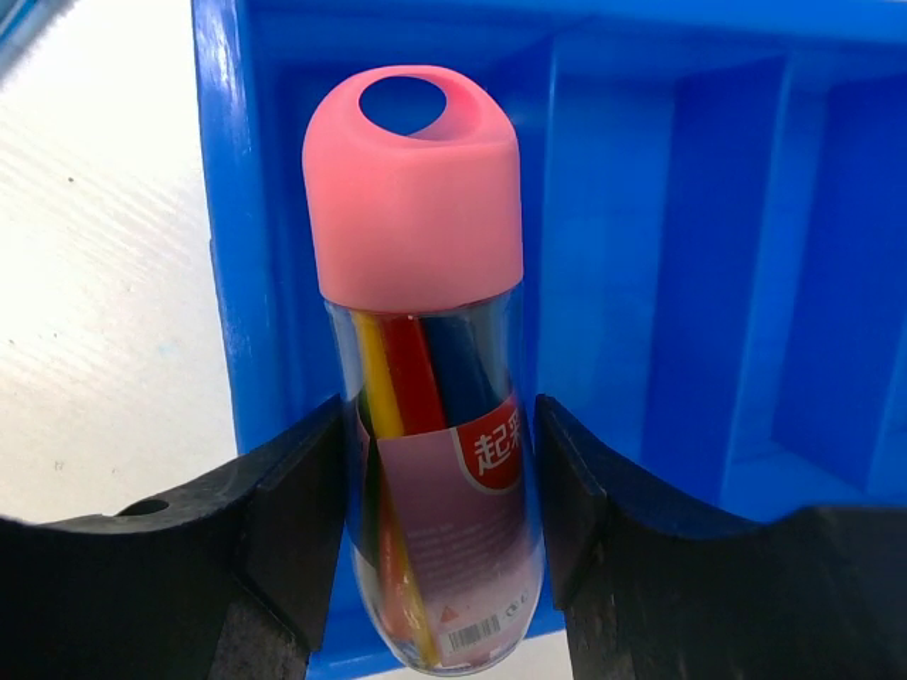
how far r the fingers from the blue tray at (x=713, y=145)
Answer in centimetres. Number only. 15.0
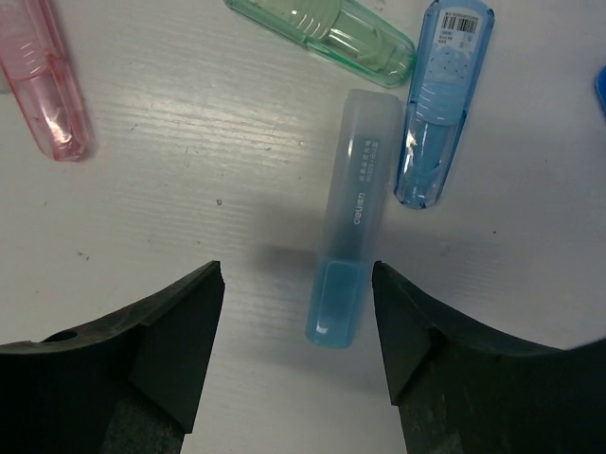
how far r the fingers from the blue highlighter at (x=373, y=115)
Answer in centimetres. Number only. 7.1
